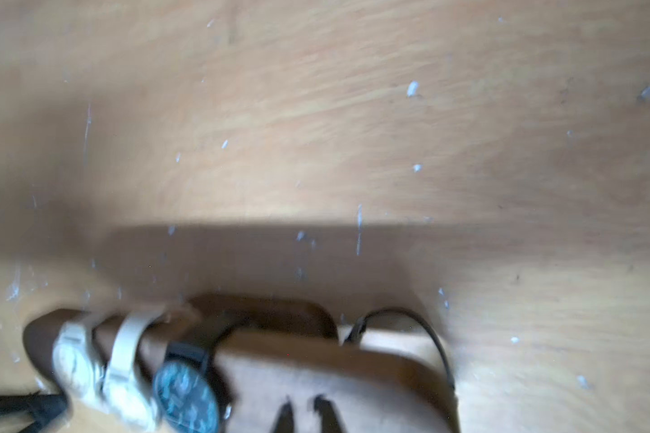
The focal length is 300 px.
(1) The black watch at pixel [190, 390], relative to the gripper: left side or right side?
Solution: left
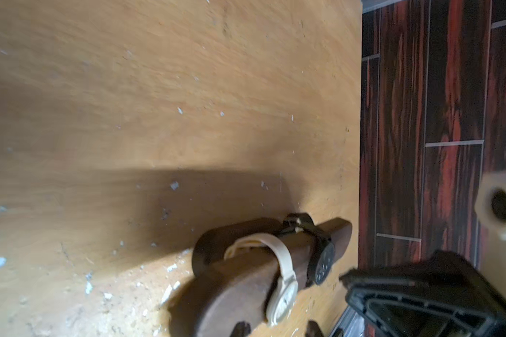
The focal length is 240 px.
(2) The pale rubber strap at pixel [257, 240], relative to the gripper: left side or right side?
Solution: left
